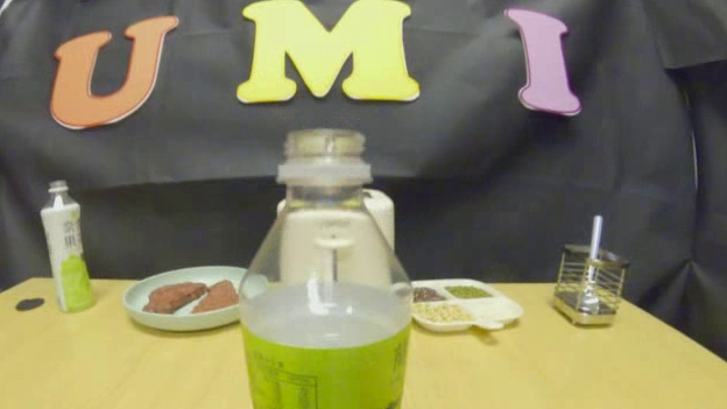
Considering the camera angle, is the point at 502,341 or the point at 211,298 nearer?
the point at 502,341

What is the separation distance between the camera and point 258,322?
109mm

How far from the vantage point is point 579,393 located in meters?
0.259

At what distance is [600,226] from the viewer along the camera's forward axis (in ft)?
1.541

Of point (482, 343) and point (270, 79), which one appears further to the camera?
point (270, 79)

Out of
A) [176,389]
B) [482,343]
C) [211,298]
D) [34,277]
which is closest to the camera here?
[176,389]

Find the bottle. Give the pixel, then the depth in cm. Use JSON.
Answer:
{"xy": [325, 371], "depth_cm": 10.1}

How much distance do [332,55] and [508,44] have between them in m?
0.365

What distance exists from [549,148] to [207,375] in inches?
28.89

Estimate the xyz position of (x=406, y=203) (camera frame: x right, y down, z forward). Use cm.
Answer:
(7.6, -0.4, 67.7)

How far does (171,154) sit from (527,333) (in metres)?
0.665

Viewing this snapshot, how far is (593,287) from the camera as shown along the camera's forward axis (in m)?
0.416

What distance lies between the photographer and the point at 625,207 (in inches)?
27.43

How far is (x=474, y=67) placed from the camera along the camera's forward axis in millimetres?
680

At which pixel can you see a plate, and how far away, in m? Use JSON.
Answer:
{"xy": [192, 322], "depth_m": 0.372}

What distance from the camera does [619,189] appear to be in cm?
69.9

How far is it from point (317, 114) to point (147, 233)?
406 mm

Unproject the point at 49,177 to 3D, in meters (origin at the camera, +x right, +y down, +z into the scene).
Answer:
(-0.651, -0.117, 0.589)

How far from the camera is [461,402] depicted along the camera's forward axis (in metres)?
0.256
